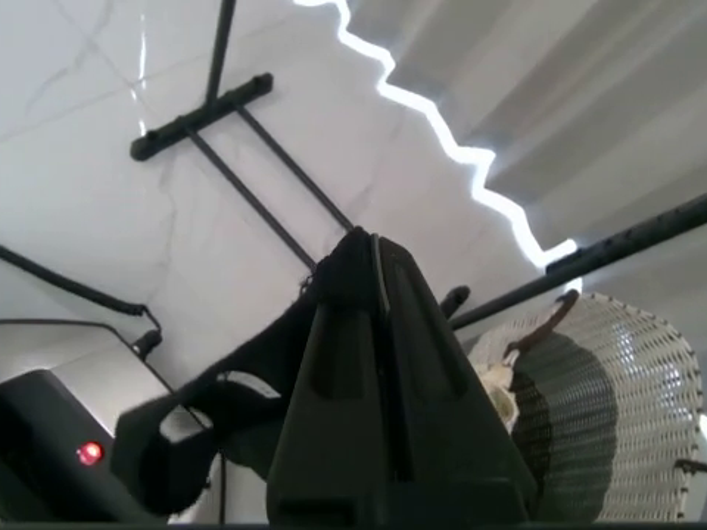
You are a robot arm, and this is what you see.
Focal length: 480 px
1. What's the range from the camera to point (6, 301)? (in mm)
Maybe 823 millimetres.
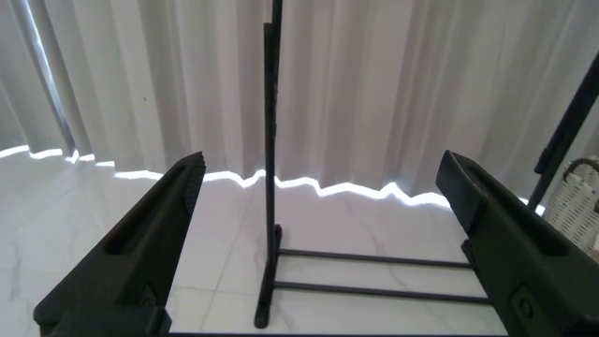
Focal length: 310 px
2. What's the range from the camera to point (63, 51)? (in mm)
Maybe 1269 millimetres.
